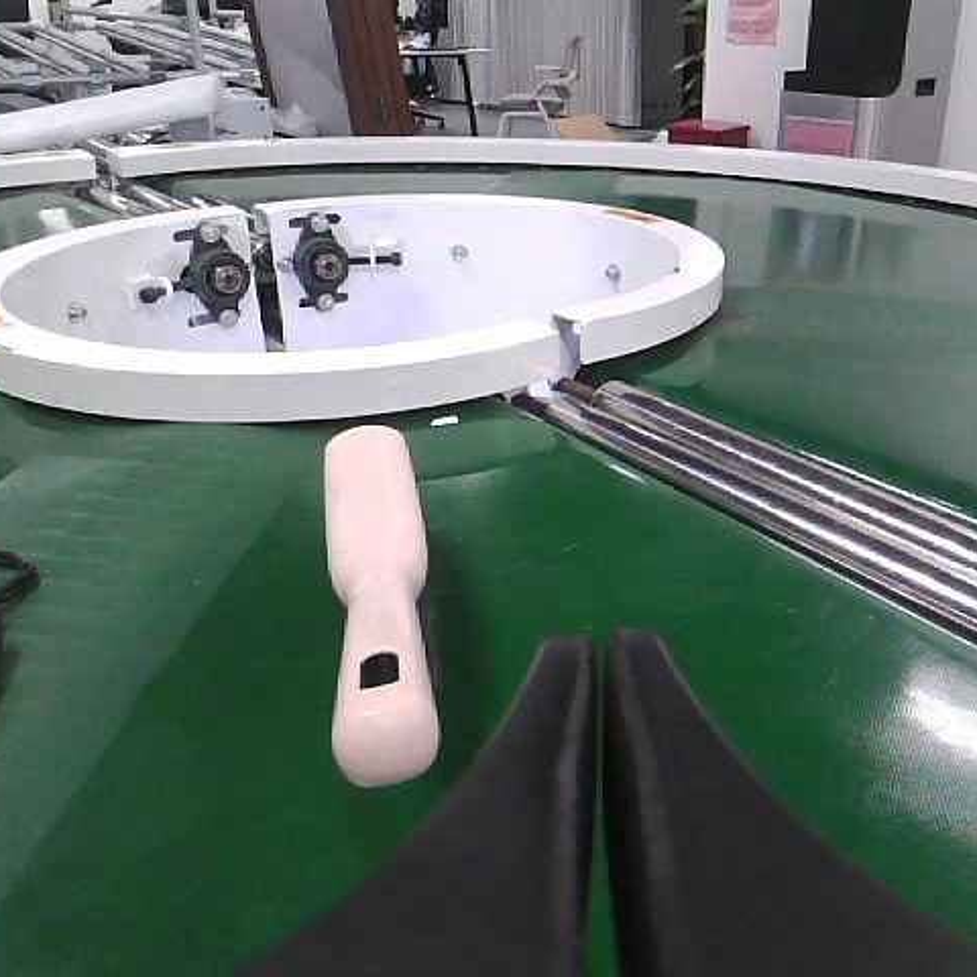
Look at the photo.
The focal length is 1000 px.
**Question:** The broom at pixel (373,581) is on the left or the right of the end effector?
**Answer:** left

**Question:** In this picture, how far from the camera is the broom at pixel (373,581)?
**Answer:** 351 millimeters

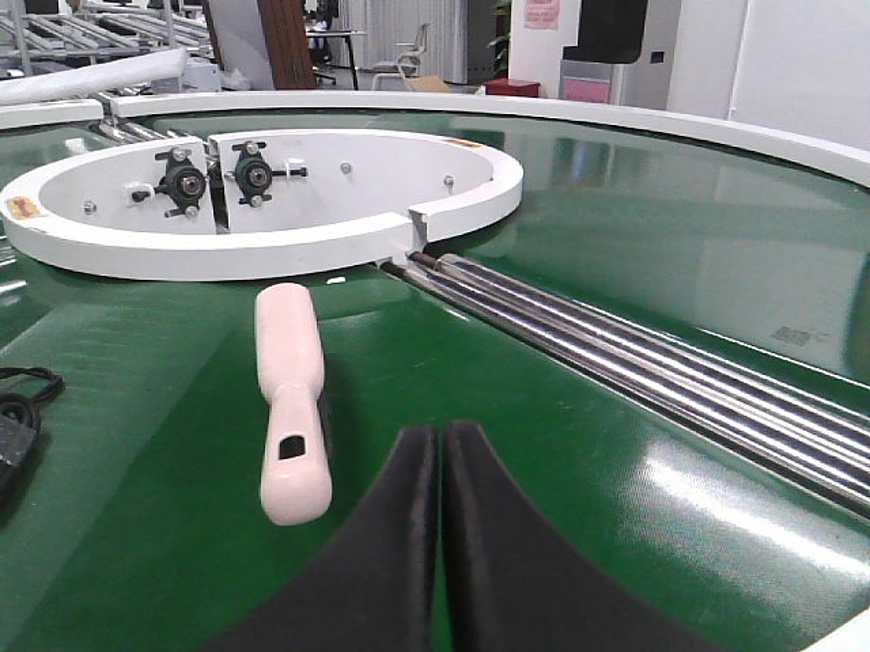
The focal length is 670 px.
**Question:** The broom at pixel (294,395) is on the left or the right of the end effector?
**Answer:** left

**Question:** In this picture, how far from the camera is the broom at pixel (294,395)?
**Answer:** 335 millimeters

